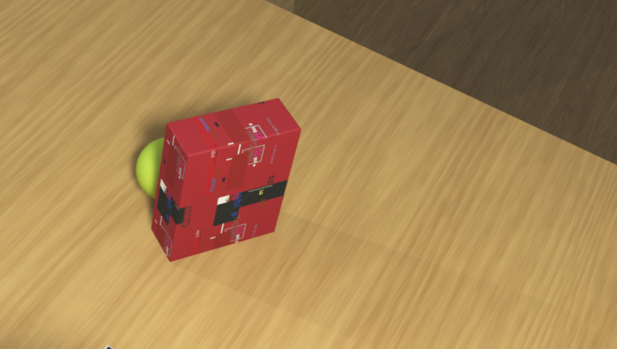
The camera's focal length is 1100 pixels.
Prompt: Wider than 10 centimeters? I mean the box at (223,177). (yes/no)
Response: no

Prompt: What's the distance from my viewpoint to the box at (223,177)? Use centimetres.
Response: Estimated at 62.1 centimeters.

